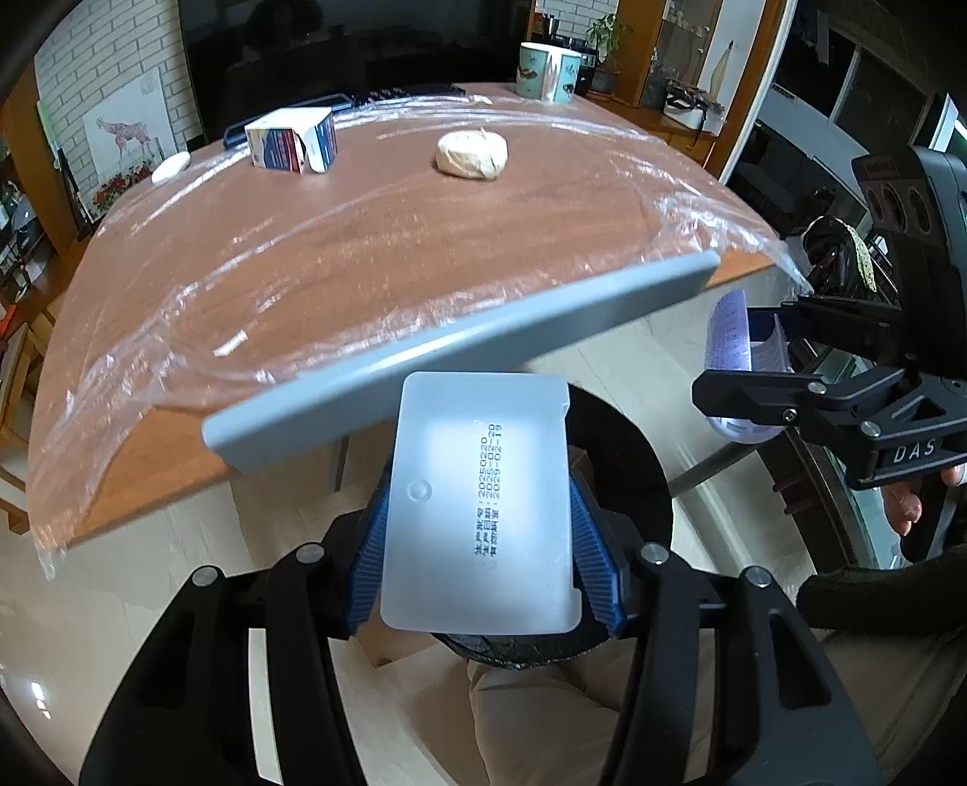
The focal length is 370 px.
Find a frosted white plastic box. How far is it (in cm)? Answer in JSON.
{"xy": [481, 502], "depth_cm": 9.8}
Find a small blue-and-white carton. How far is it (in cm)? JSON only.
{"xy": [291, 142], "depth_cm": 21.6}
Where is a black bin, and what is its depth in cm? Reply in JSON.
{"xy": [629, 460], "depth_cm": 30.7}
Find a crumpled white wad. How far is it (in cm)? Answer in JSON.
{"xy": [472, 155], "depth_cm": 22.1}
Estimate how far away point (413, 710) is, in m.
0.660
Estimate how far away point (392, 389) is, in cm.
14.4
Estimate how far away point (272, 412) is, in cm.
12.1
